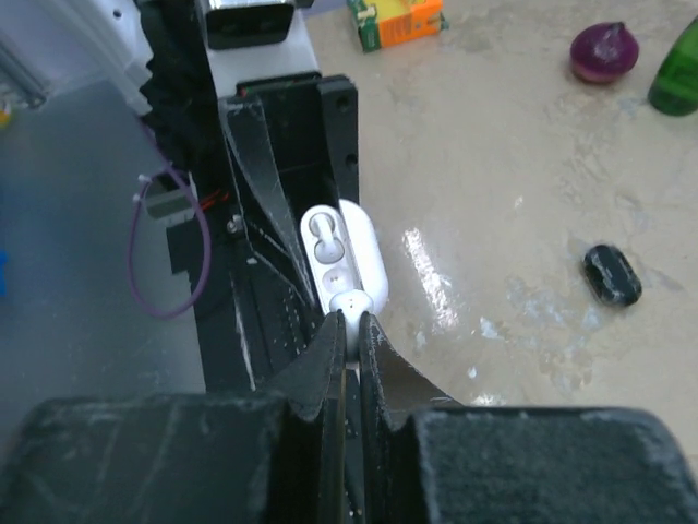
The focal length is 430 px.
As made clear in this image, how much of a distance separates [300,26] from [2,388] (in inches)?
19.47

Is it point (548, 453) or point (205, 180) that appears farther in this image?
point (205, 180)

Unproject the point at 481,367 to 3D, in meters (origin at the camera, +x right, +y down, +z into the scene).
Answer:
(0.120, 0.096, 0.416)

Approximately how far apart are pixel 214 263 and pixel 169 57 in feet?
0.79

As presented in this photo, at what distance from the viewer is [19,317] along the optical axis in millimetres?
493

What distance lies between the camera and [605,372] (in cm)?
40.0

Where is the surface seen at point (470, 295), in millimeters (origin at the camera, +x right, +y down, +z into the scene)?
(118, 28, 447)

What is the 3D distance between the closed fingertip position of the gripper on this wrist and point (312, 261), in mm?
88

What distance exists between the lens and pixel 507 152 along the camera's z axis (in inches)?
20.28

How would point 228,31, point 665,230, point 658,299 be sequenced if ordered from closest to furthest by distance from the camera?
point 228,31 → point 658,299 → point 665,230

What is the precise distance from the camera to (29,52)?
0.61 m

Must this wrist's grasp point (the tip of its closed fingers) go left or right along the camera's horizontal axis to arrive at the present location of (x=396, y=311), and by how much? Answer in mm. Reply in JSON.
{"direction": "right", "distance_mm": 42}

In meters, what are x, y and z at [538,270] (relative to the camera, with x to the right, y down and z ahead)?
(0.190, 0.002, 0.450)

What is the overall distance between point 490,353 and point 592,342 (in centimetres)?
9.9

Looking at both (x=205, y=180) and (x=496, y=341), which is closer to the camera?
(x=496, y=341)

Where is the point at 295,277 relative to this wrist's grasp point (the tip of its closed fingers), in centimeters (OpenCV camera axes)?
(-3.5, -1.3, 9.8)

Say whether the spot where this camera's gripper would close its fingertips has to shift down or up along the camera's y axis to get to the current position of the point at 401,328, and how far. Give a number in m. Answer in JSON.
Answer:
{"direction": "down", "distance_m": 0.043}

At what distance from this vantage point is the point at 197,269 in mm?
489

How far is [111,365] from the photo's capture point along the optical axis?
0.46m

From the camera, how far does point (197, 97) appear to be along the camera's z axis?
1.107ft

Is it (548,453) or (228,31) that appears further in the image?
(228,31)

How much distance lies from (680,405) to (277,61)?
17.13 inches

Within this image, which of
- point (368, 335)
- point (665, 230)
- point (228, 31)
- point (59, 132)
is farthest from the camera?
point (59, 132)

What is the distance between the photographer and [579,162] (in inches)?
19.61

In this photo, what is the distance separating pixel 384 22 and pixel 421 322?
413mm

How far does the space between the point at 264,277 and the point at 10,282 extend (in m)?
0.32

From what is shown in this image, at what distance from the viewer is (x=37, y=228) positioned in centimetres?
54.4
